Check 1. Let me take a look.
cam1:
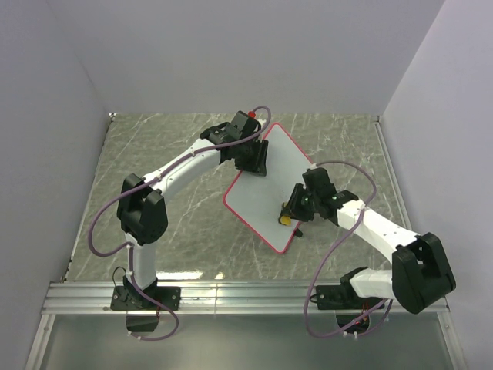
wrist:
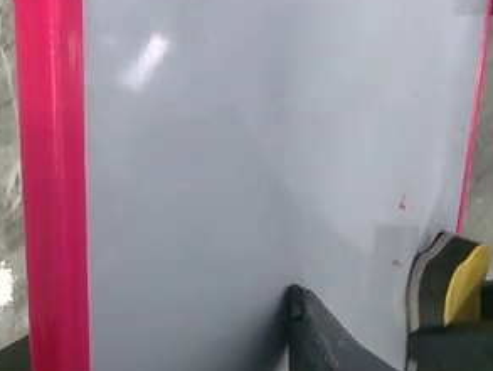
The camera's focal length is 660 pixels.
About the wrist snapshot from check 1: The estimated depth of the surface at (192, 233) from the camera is 10.9 centimetres.
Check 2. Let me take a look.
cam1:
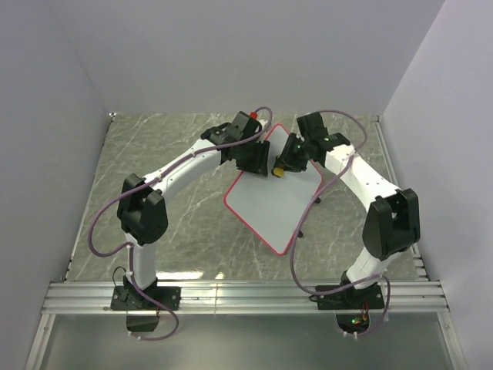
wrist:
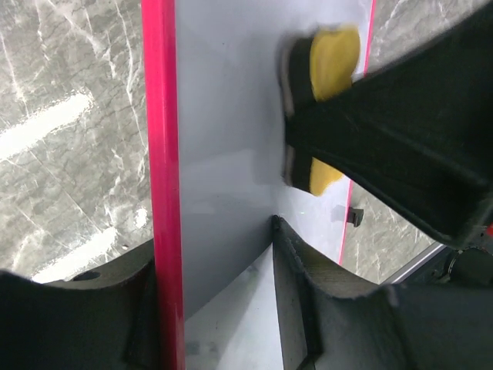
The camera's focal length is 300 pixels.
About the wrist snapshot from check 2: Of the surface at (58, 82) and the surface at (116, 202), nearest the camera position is the surface at (58, 82).
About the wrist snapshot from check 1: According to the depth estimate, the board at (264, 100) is 12.6 centimetres from the camera.
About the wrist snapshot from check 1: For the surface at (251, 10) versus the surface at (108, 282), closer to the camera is the surface at (108, 282).
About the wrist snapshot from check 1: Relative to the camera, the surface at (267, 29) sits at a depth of 12.4 centimetres.
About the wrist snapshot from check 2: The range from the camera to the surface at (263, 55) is 12.0 centimetres.
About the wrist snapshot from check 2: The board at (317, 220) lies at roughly 22.3 centimetres from the camera.
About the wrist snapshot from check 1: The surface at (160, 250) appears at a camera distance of 10.2 centimetres.
